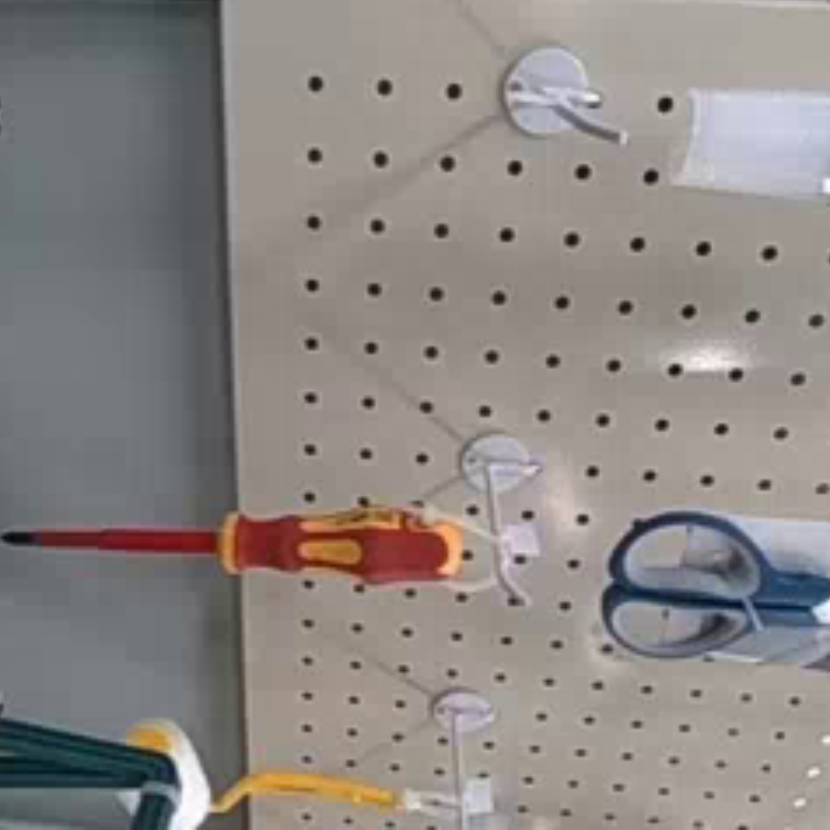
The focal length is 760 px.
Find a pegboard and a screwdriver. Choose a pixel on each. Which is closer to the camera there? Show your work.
Pegboard: at (744, 355), depth ≈ 35.4 cm
Screwdriver: at (376, 541), depth ≈ 30.7 cm
Depths: 30.7 < 35.4
Closer: screwdriver
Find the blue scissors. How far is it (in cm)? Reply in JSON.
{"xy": [688, 607], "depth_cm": 30.9}
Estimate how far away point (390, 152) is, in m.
0.327
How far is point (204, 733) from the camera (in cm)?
53.7
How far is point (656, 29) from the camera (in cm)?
29.8
